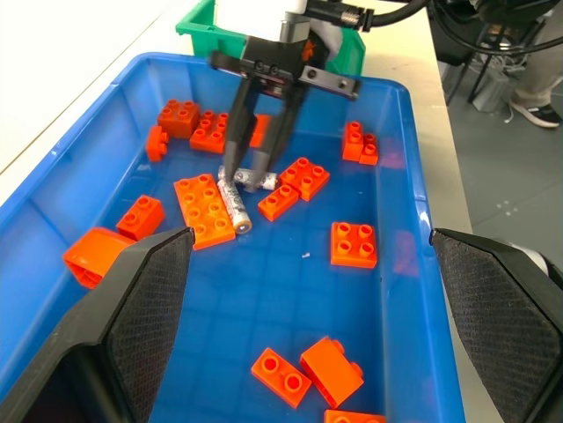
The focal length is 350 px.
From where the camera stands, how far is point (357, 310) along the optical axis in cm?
21.6

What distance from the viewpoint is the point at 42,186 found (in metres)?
0.202

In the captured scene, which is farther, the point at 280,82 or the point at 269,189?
the point at 269,189

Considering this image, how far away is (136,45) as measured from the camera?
0.448 metres

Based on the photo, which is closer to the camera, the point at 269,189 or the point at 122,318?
the point at 122,318

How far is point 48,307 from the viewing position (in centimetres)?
20.6

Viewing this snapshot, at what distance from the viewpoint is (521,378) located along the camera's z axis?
6.3 centimetres

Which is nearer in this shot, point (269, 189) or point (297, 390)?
point (297, 390)

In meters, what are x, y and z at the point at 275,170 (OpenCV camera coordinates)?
(-0.004, -0.035, 0.290)

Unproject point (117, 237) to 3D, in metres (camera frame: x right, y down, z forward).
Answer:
(-0.102, 0.015, 0.218)

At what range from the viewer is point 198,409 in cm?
17.9

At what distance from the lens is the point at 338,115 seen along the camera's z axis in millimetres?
304

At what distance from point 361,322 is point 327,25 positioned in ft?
0.627

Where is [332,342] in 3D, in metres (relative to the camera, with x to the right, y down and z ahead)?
(0.029, 0.071, 0.191)

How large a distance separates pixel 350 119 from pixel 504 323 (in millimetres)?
259

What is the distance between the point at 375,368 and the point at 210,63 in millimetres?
215

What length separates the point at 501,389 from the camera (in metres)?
0.069

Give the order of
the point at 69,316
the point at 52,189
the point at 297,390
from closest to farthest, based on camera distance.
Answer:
the point at 69,316, the point at 297,390, the point at 52,189

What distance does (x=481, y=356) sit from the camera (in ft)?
0.252

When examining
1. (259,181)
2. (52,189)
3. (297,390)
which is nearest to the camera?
(297,390)

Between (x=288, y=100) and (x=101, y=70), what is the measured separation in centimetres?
28.2

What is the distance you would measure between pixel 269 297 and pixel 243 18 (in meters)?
0.158

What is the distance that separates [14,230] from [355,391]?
0.668 ft
